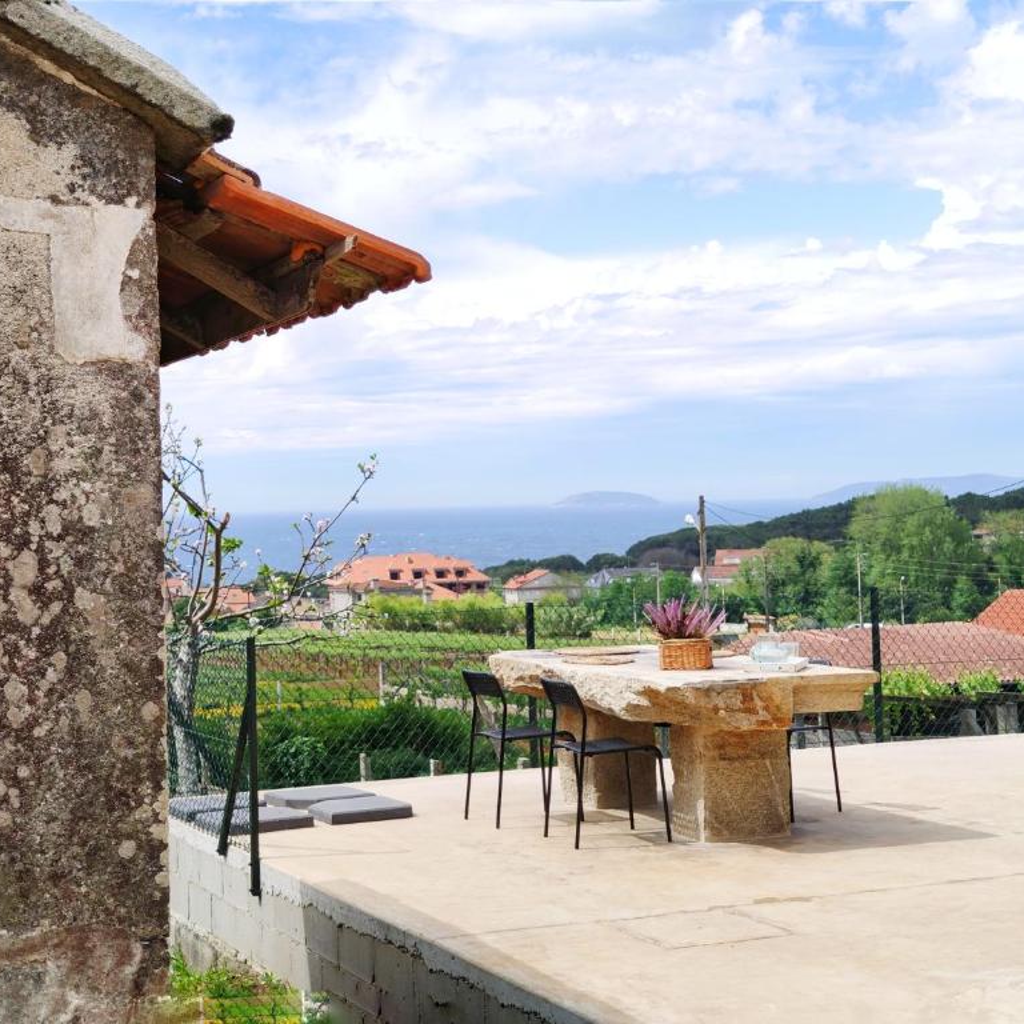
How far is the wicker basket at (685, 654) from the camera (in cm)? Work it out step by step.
Edge pixels: (658, 655), (712, 654)
True size ≈ 26.5 cm
Size in pixels = √((712 − 658)² + (655 − 654)²) = 54 px
Focal length ≈ 1490 px
Depth = focal length × true size / size in pixels = 1490 × 26.5 / 54 = 731.2 cm
